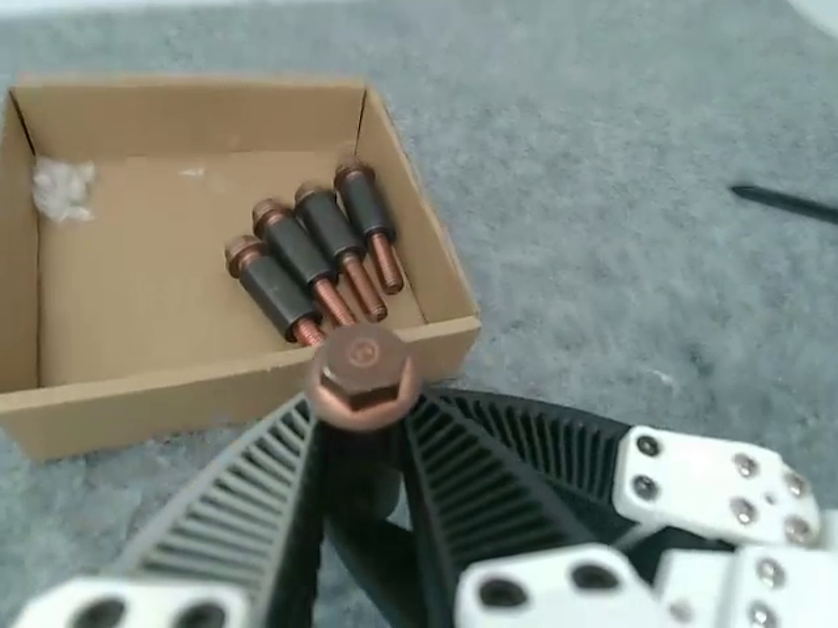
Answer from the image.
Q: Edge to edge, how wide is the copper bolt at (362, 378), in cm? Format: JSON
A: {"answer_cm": 2.1}
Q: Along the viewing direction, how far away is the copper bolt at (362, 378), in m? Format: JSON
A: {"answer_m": 0.108}
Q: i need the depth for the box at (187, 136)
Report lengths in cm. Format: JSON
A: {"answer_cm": 28.0}
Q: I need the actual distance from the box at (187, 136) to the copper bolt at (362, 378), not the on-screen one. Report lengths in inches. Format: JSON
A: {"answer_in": 8.6}
